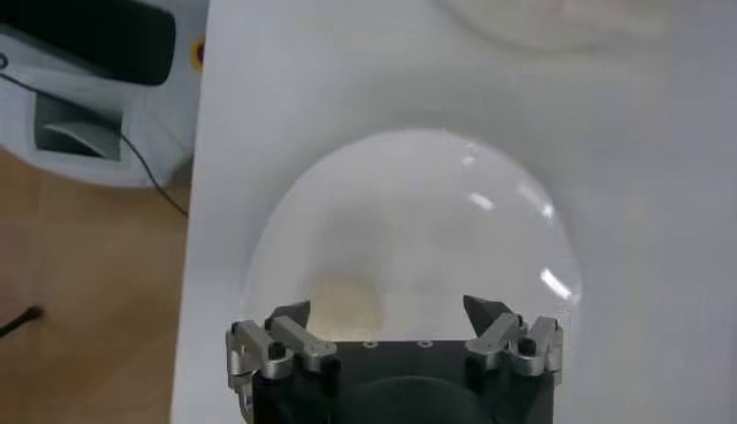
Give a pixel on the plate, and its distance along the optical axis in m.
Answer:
(415,220), 0.365 m

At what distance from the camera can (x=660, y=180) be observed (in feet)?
1.367

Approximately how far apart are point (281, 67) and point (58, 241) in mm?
1040

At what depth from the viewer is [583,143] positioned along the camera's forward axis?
40.2 centimetres

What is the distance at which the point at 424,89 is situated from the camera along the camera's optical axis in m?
0.375

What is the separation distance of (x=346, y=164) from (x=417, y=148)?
0.068 meters

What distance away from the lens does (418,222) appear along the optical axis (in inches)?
14.40

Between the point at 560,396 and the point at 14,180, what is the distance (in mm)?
1336

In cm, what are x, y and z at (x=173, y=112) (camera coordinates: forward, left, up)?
(84.9, 44.6, 23.3)

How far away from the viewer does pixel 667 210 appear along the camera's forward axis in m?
0.418

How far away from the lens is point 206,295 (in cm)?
34.1

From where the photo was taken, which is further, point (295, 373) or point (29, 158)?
point (29, 158)

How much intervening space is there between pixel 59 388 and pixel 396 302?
1.158 metres

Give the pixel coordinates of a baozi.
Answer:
(342, 304)

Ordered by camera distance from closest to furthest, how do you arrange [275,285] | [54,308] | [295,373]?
[295,373], [275,285], [54,308]

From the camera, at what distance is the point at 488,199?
14.61 inches

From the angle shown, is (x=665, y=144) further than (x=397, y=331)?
Yes

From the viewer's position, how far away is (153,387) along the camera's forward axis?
106.1cm

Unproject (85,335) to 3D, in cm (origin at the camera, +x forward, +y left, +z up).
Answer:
(103.5, 78.5, -32.6)
